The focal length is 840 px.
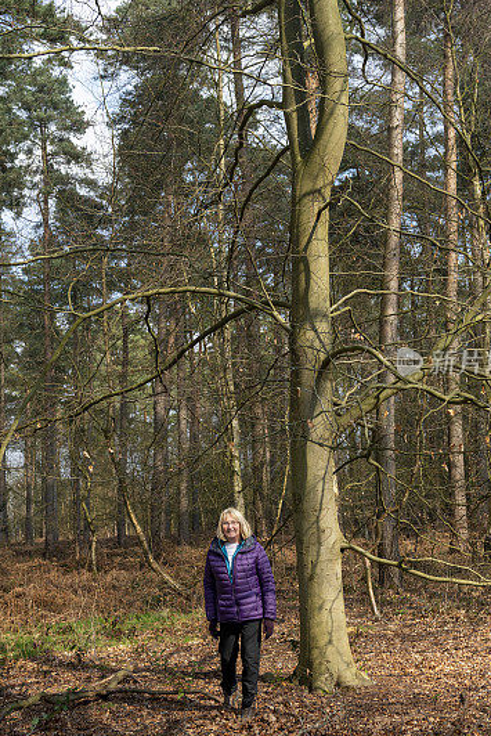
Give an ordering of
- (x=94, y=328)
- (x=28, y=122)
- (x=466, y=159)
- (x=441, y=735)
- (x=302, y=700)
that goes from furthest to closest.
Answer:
(x=28, y=122), (x=94, y=328), (x=466, y=159), (x=302, y=700), (x=441, y=735)

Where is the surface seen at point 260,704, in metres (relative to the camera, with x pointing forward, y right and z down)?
(6.69, 0.12, 2.67)

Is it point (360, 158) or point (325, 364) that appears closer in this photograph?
point (325, 364)

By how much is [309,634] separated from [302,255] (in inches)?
126

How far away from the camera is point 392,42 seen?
467 inches

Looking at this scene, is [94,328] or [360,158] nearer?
[360,158]

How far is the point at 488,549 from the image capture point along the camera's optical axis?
13.5 m

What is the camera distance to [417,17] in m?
12.6

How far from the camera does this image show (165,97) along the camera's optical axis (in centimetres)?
886

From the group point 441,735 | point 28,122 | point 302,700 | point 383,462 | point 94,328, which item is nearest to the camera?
point 441,735

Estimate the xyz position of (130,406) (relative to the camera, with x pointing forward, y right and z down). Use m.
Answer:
(26.96, -3.68, 1.22)

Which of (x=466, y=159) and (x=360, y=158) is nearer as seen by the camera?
(x=466, y=159)

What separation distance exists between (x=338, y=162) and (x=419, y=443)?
290 cm

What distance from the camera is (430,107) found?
10.4m

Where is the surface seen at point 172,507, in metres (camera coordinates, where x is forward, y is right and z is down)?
(26.69, -2.33, 4.41)

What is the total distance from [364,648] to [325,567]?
243cm

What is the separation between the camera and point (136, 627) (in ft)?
38.0

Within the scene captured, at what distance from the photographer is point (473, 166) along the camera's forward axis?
7053 millimetres

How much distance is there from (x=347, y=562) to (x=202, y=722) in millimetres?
7643

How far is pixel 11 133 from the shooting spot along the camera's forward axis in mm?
19954

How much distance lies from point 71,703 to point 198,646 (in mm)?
2711

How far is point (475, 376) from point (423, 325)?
7169 millimetres

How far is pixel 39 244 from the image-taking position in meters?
11.3
